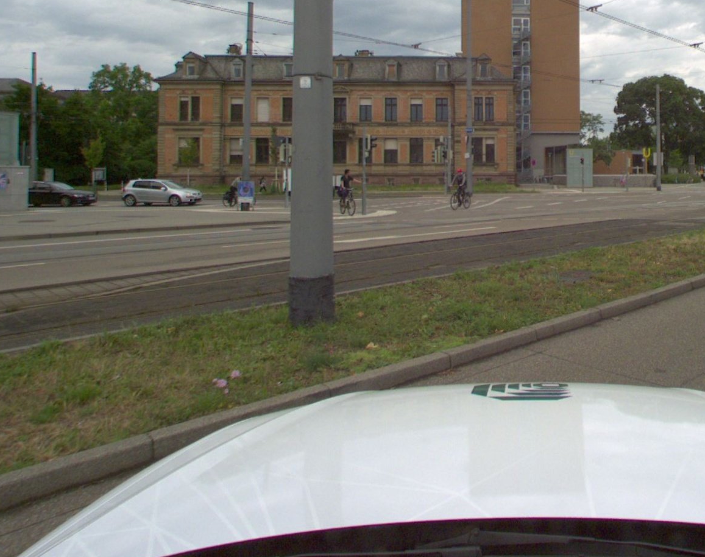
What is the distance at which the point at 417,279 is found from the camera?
767 cm

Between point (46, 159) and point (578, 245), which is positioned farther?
point (46, 159)

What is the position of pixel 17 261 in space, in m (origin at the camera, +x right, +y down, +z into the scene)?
(-5.73, -0.46, 12.73)

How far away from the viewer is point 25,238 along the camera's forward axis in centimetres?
1746

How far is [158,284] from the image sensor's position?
29.6 ft

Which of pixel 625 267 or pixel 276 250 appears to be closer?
pixel 625 267

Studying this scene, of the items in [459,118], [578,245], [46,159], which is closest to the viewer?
[578,245]

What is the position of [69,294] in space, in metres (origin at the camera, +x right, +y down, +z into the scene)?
(-3.27, 0.09, 8.57)

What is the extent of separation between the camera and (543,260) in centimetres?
886

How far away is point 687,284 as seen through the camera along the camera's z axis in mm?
6712

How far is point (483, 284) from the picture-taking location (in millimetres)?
6928

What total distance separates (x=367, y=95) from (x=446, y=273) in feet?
181

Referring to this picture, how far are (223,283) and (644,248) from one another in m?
6.68

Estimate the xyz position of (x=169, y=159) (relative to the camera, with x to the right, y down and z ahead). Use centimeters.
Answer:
(-1727, -1200, 6446)

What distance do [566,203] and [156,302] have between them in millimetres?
23848

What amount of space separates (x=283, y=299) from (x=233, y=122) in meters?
59.9

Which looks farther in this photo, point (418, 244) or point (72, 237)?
point (72, 237)

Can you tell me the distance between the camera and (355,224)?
18642 mm

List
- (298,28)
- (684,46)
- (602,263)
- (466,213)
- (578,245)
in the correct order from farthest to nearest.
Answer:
1. (466,213)
2. (684,46)
3. (578,245)
4. (602,263)
5. (298,28)

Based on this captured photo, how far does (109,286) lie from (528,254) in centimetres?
630

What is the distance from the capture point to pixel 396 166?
60.8m

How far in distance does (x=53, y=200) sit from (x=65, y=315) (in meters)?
33.7

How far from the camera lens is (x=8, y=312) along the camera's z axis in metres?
7.79
